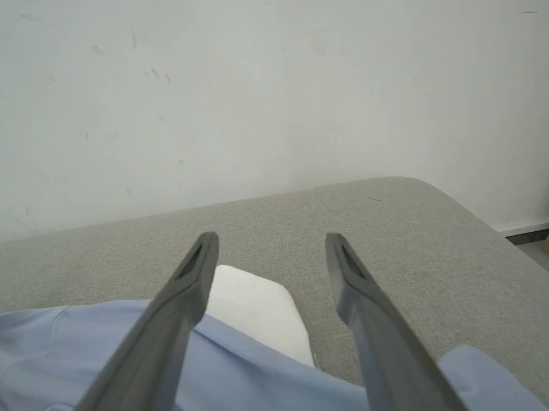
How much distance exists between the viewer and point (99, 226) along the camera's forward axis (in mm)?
471

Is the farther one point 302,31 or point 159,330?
point 302,31

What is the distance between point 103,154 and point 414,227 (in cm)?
55.9

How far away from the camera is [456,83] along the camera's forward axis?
53.7cm

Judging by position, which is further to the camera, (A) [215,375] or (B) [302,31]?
(B) [302,31]

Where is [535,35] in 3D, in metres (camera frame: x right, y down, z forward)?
(0.490, -0.320, 0.501)

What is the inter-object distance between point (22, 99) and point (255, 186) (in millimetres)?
446

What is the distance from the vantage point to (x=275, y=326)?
0.25m

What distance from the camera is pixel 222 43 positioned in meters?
0.46

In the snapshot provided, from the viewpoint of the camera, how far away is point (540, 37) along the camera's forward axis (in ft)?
1.65

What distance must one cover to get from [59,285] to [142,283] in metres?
0.11

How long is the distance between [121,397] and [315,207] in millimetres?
394

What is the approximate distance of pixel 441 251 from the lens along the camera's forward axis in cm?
32.6

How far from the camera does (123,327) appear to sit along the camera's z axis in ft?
0.78

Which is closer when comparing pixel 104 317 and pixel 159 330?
pixel 159 330

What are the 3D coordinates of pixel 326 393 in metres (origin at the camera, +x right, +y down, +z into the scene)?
(0.034, 0.124, 0.183)

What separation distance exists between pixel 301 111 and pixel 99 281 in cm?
42.6

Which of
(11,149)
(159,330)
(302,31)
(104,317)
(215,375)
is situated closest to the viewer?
(159,330)

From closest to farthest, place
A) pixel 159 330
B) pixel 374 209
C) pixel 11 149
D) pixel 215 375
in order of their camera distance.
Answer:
pixel 159 330 < pixel 215 375 < pixel 374 209 < pixel 11 149

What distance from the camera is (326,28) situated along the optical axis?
0.46 m

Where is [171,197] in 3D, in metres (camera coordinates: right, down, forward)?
(-0.222, -0.016, 0.606)

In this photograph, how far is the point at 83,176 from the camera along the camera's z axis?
559 mm

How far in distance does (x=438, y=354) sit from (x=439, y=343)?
0.038 feet
